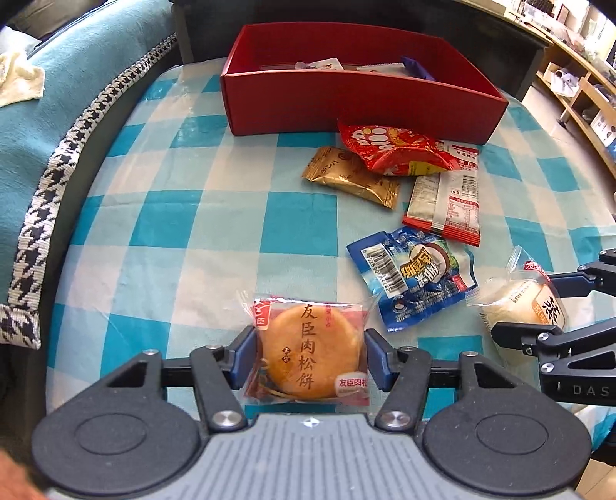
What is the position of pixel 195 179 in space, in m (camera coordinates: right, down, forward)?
(-0.100, -0.077, 0.227)

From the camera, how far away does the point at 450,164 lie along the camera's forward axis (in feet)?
0.69

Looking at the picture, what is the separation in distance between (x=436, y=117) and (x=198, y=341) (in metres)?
0.29

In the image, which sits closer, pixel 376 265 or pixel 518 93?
pixel 376 265

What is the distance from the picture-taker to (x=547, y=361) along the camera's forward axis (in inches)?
3.99

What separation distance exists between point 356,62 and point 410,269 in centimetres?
33.0

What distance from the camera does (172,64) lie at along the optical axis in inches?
14.02

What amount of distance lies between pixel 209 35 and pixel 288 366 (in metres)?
0.45

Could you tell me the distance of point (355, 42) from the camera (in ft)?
0.99

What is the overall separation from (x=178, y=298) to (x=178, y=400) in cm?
7.0

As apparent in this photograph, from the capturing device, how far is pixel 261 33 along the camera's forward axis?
28.3 centimetres

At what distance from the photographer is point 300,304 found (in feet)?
0.47

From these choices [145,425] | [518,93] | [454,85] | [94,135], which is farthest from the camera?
[518,93]

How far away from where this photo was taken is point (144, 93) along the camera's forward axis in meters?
0.30

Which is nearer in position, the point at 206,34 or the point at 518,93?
the point at 206,34

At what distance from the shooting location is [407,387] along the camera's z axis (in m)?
0.07

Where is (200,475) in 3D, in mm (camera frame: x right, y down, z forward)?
(-21, 39, 40)

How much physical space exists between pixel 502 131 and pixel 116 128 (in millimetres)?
487

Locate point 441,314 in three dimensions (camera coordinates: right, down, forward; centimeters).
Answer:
(9.2, 3.3, 18.6)

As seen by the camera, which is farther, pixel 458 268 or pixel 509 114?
pixel 509 114

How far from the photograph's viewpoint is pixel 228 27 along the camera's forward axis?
0.29 m

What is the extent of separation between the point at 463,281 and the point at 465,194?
0.249ft

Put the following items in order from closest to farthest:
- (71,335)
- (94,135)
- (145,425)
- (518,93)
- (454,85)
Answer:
(145,425) → (71,335) → (94,135) → (454,85) → (518,93)
